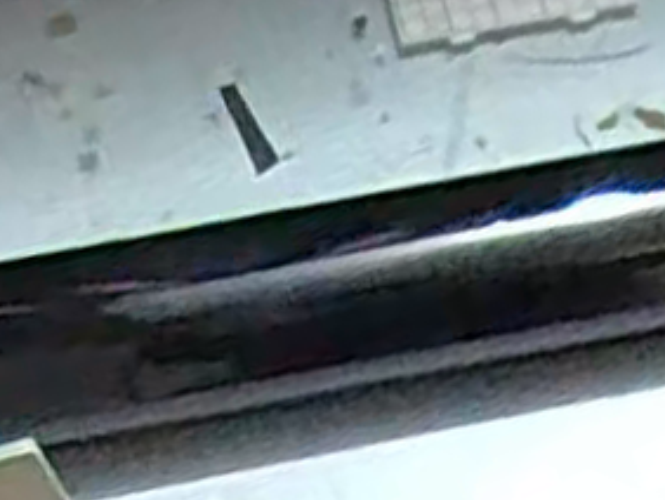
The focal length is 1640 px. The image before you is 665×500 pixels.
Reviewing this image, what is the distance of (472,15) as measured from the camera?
985 millimetres

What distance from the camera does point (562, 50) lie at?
976mm

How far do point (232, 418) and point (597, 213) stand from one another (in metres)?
0.244

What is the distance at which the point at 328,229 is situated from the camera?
947 mm

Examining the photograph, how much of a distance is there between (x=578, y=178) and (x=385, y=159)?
11.3 centimetres

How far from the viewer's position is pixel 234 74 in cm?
98.8

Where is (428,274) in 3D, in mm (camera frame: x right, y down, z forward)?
(55, 14, 951)

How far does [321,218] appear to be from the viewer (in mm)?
947

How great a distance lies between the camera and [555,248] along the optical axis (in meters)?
0.958

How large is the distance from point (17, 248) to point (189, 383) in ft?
0.388

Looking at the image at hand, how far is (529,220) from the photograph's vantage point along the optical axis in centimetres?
95.4

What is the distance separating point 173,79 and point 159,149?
0.174 ft

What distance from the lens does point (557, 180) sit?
95.3 cm

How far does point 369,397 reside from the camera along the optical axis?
95.5 centimetres

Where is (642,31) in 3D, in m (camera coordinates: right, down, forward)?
(0.185, -0.130, 0.980)

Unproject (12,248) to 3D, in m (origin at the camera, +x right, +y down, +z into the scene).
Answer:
(-0.174, 0.000, 0.928)
